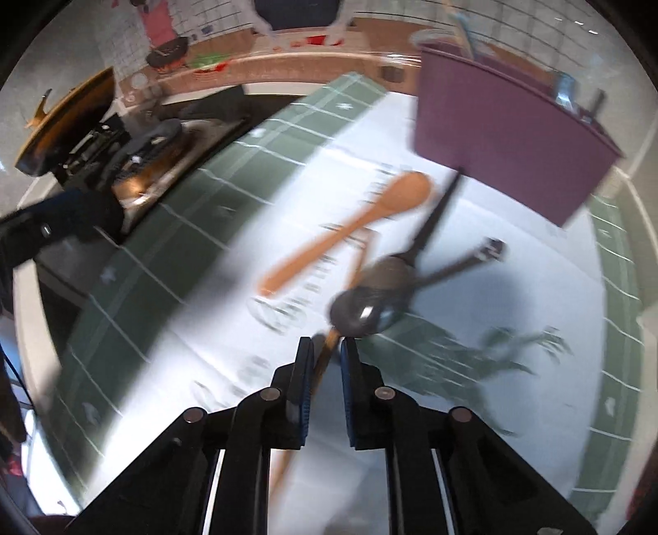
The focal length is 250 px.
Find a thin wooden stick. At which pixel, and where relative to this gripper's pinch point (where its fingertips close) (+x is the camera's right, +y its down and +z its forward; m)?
[325,358], offset (-0.002, 0.004, -0.002)

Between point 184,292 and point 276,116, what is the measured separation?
20.6cm

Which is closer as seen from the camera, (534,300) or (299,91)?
(534,300)

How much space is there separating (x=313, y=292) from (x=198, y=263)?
0.08 metres

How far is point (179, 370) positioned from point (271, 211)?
0.12 meters

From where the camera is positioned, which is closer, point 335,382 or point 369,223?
point 335,382

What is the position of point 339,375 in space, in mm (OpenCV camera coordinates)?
(6, 49, 123)

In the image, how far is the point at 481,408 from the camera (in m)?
0.11

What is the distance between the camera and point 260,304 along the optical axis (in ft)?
0.47

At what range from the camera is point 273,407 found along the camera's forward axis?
0.07 metres

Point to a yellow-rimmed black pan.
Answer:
(62,124)

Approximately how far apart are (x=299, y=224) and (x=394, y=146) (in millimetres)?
125

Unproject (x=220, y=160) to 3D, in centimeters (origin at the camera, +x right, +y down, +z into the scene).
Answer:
(-9.6, -10.7, 19.6)

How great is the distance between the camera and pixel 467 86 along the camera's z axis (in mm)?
120

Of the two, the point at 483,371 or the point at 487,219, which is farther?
the point at 487,219

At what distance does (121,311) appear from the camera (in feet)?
0.44

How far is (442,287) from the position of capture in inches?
5.57

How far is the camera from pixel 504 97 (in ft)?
0.36

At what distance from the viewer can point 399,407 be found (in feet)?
0.23

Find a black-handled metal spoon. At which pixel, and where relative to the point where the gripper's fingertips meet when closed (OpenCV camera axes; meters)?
(392,273), offset (0.035, -0.040, 0.007)

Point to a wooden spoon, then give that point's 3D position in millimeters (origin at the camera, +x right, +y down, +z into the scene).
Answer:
(350,231), at (15, -31, 162)
